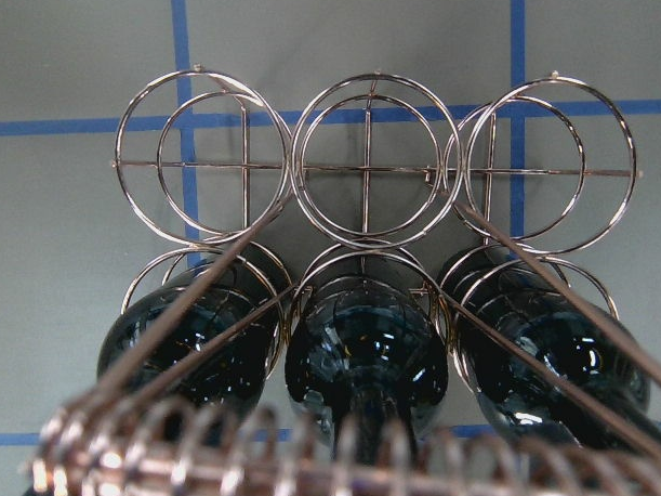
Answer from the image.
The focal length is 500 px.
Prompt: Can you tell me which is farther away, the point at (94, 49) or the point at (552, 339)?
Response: point at (94, 49)

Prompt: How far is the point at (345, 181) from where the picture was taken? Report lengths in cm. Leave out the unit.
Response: 36.1

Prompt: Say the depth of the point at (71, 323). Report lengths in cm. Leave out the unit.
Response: 38.3

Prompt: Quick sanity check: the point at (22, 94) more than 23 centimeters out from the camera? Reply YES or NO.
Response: YES

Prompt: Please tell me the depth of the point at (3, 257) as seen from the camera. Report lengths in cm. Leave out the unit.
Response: 37.9

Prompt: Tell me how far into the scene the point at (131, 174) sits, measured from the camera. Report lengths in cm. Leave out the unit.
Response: 36.7

